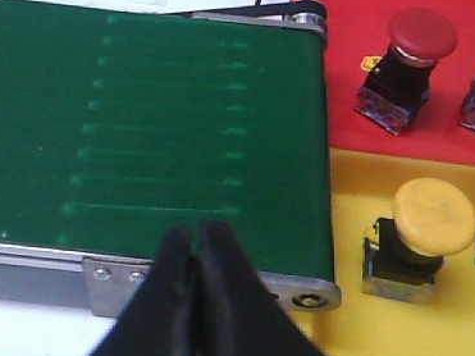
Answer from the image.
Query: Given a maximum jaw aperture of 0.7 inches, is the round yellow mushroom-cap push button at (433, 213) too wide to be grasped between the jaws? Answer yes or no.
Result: Yes.
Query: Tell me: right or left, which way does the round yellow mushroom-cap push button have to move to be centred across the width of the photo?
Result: Left.
